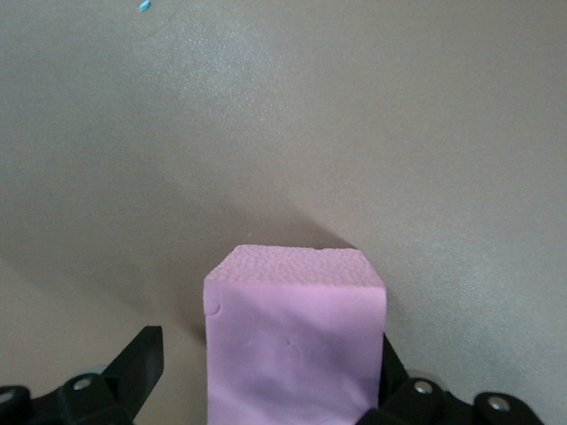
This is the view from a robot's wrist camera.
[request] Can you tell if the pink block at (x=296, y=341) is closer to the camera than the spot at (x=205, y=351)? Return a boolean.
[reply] True
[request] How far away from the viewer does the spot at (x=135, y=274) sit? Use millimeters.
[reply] Relative to the camera, the spot at (x=135, y=274) sits at a depth of 174 mm.
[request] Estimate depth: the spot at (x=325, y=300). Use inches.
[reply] The spot at (x=325, y=300) sits 4.3 in from the camera.
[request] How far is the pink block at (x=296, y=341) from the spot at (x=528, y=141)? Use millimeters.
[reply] distance from the pink block at (x=296, y=341) to the spot at (x=528, y=141) is roughly 139 mm
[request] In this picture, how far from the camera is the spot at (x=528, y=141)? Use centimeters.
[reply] The distance from the camera to the spot at (x=528, y=141) is 15.6 cm.
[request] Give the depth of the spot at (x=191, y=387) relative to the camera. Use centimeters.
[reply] The spot at (x=191, y=387) is at a depth of 17.8 cm.
